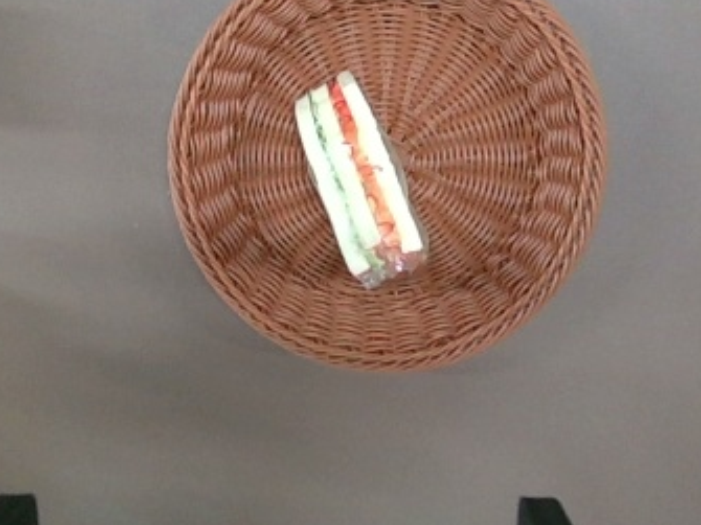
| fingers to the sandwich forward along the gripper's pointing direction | 358 mm |
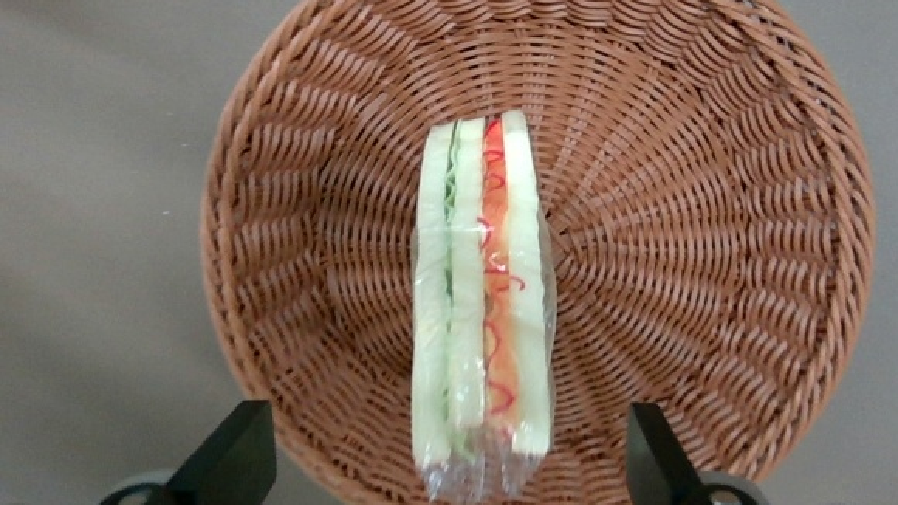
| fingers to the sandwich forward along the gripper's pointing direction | 63 mm |
